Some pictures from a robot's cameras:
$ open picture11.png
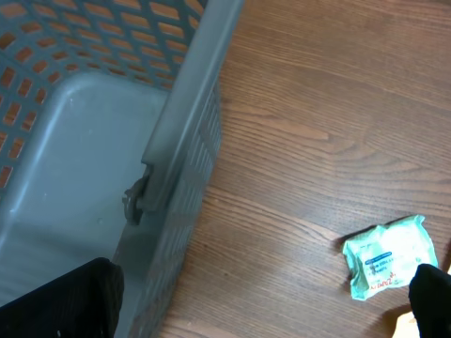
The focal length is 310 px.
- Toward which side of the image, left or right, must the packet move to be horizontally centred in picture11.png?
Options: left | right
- left
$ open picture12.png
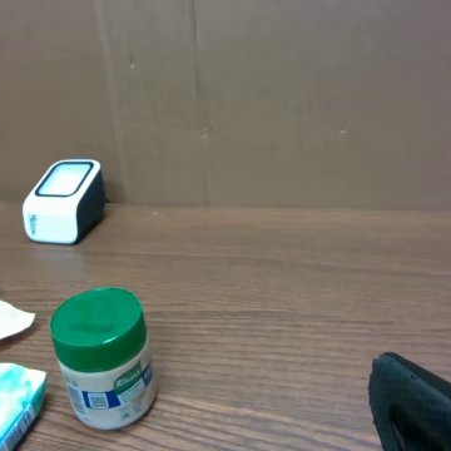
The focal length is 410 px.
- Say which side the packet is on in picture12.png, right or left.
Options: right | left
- left
